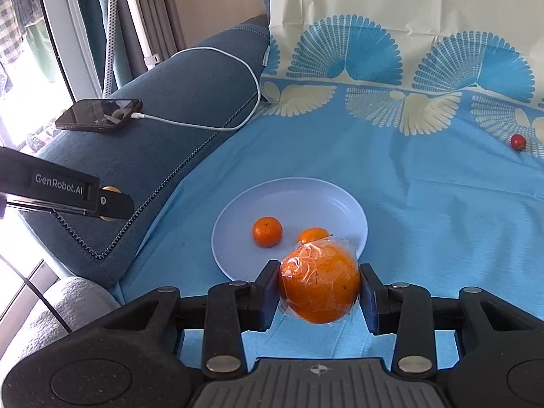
Starting above the orange at pixel (319, 275), does the gripper need to move left in the image to reach the phone at pixel (90, 114)? -> yes
If a robot mixed up left and right and fetched what it thought was the right one of the phone at pixel (90, 114) and the orange at pixel (319, 275) in this image, which would it bring, the phone at pixel (90, 114) or the orange at pixel (319, 275)? -> the phone
Would it be correct to say the phone at pixel (90, 114) sits farther from the lens than the orange at pixel (319, 275)? -> yes
